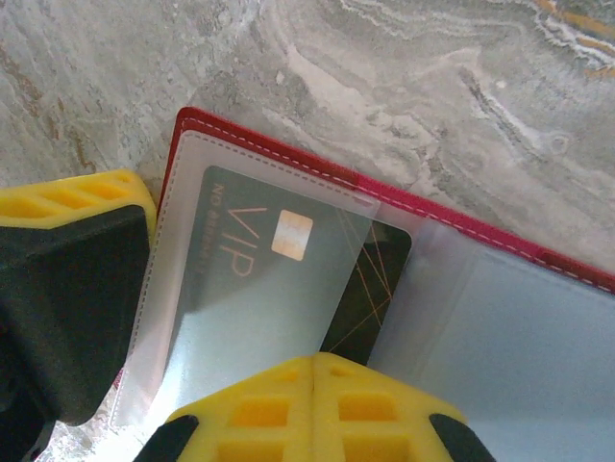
How far is the dark VIP card at (240,289) from where the picture was taken? (Unit: mm) The dark VIP card at (240,289) sits about 108 mm away.
I need to know which of point (325,158) and point (9,116) is farther from the camera. Point (9,116) is the more distant one.
What distance is there between the dark VIP card at (240,289) and point (555,360)? (Unit: mm) I'd say 80 mm.
How much distance separates the camera from point (333,117)? (Unit: mm) Roughly 95 mm.
How far does the camera sit from point (48,295)? (Unit: mm) The depth is 70 mm.
How far back from the lens is point (542,282)? (Unit: mm) Its depth is about 81 mm.
Work out how far point (48,265) is from the camera's viewpoint. (Unit: mm) Point (48,265) sits about 67 mm away.
